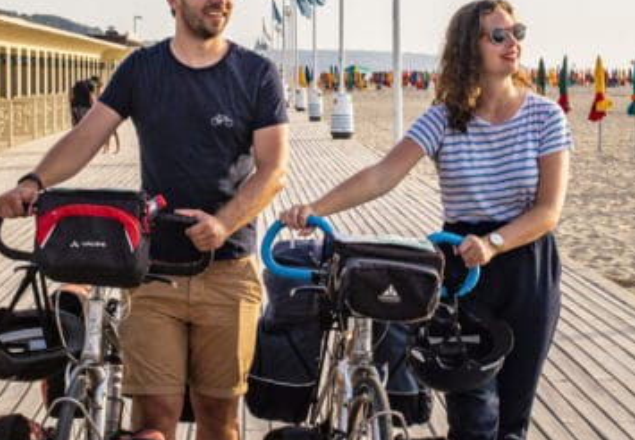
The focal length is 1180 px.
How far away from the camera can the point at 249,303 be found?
10.8 ft

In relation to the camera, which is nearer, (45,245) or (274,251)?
(45,245)

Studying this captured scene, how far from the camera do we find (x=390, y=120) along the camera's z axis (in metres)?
44.3

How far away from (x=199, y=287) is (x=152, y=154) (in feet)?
1.26

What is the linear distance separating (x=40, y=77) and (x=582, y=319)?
2982 cm

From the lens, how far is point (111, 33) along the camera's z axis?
220ft

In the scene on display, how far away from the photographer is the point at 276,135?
3187mm

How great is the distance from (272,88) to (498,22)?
0.65 m

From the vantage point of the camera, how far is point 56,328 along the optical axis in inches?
121

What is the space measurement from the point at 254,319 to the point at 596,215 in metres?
11.8

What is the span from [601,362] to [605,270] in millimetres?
3941

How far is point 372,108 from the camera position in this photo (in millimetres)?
58717

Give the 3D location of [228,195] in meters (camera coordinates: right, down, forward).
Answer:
(-0.24, -0.07, 3.20)

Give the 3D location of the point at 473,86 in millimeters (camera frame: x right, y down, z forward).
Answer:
(435, -372, 3268)

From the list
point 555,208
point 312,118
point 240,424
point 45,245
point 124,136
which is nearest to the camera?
point 45,245

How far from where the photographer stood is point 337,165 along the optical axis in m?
20.4

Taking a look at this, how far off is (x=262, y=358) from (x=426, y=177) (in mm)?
15698

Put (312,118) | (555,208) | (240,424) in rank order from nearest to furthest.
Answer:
1. (555,208)
2. (240,424)
3. (312,118)

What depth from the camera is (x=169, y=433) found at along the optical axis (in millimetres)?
3279

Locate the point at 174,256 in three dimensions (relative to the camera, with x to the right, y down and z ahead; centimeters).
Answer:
(-37, 9, 307)

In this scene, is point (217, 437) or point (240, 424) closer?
point (217, 437)

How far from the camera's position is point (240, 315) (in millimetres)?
3237

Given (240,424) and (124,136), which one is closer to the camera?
(240,424)
